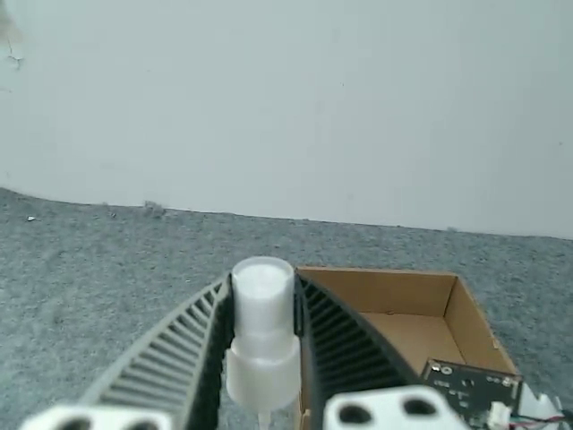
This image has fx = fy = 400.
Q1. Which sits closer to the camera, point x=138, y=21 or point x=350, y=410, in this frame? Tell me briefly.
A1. Point x=350, y=410 is closer to the camera.

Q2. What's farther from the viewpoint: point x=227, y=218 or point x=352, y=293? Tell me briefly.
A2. It would be point x=227, y=218.

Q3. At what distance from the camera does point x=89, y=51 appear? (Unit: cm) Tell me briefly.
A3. Close to 50.1 cm.

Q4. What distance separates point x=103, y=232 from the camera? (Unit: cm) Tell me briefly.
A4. I'd estimate 53.0 cm.

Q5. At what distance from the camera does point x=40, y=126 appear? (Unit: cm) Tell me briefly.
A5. Around 57.2 cm.

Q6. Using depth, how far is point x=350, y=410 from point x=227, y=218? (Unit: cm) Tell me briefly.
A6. approx 51.7 cm

